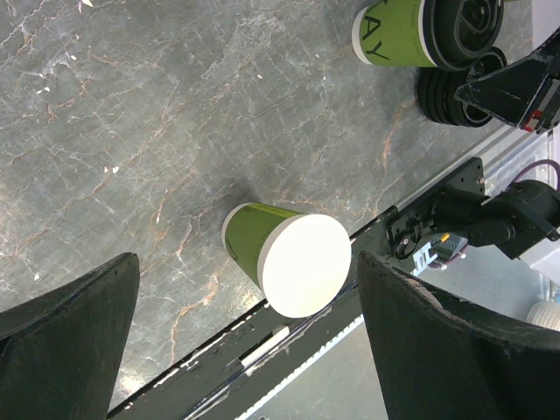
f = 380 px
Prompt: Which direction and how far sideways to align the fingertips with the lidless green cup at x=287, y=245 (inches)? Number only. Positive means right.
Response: 1.2

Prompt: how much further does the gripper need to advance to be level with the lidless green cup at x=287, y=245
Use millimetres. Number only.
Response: 86

